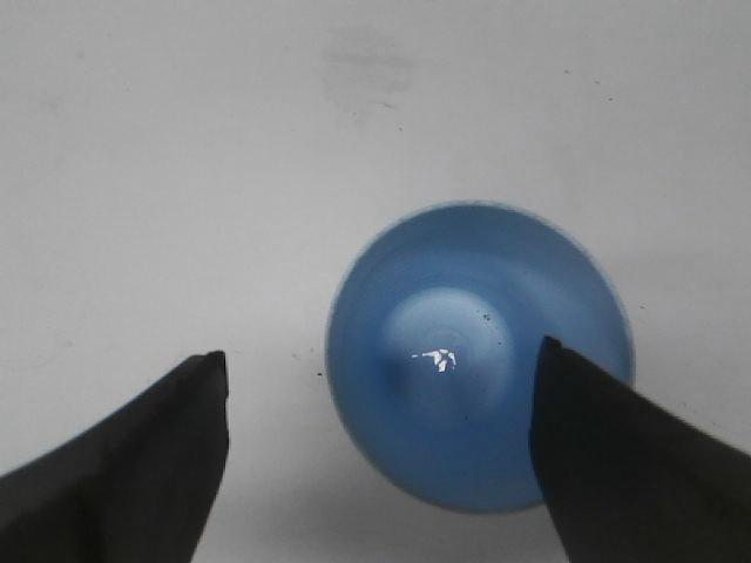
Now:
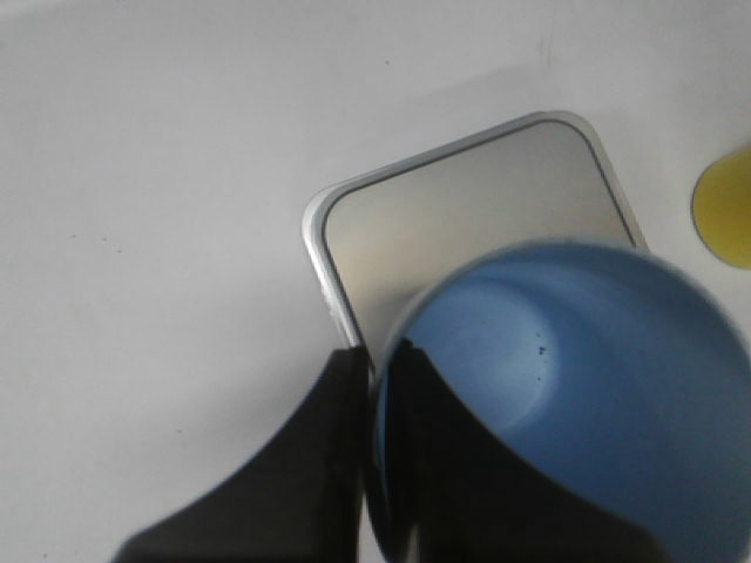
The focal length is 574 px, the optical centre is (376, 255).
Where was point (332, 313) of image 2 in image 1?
out of view
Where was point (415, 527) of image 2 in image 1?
on the gripper
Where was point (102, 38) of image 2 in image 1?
out of view
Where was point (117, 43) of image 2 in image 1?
out of view
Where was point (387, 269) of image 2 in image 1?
out of view
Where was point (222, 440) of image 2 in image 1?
[690, 335]
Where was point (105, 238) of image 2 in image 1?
[600, 84]
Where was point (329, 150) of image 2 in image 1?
out of view
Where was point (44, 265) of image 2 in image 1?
[533, 95]
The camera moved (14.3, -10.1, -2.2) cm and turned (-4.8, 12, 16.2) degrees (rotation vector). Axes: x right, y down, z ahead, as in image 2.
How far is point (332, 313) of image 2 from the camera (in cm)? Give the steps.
Match in image 1: out of view, so can't triangulate
Estimated depth ≈ 26.9 cm
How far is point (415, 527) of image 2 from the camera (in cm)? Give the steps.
Match in image 1: it moves with the camera, so can't triangulate
Estimated depth ≈ 7.9 cm
